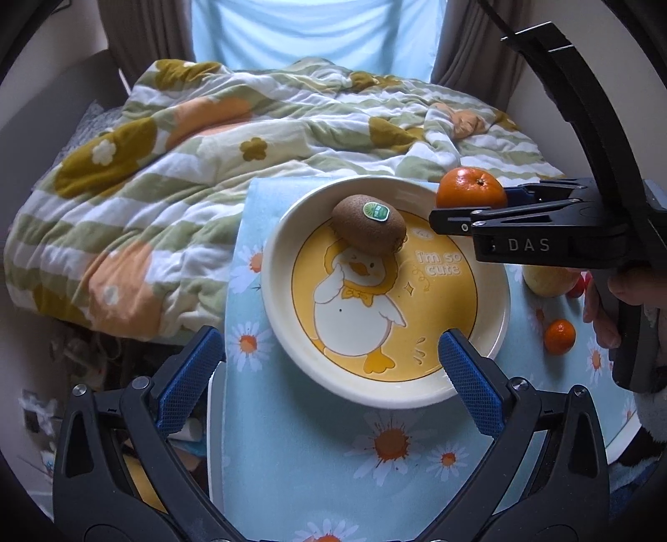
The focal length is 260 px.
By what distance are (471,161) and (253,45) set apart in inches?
47.28

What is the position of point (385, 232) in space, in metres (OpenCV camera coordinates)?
(0.042, -0.018, 0.197)

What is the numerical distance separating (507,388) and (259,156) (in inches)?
24.21

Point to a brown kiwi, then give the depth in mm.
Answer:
[369,229], 197 mm

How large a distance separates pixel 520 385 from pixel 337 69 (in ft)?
3.85

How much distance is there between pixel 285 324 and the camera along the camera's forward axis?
0.532 feet

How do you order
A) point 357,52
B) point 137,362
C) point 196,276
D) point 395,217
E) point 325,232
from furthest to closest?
1. point 357,52
2. point 137,362
3. point 196,276
4. point 325,232
5. point 395,217

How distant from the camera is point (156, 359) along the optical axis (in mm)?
575

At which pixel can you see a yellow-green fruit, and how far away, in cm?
(548, 282), 18.0 cm

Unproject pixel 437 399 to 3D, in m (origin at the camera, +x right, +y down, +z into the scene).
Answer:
(0.066, 0.090, 0.132)

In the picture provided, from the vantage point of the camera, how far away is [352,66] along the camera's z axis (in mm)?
1119

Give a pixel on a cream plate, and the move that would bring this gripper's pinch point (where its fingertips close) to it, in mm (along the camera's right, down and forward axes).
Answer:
(284, 250), offset (-37, -38, 69)

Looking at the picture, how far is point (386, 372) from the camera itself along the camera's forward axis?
0.17 metres

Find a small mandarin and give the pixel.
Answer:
(559, 337)

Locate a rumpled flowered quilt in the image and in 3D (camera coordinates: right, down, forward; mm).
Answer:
(209, 159), at (-288, -226, 527)

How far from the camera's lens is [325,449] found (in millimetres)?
142

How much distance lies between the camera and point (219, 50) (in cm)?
94.9

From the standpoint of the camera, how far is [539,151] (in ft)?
2.24

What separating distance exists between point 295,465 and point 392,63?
159.8 centimetres

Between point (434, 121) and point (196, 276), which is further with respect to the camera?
point (434, 121)

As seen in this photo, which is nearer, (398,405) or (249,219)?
(398,405)

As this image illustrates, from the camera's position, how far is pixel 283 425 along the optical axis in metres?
0.15
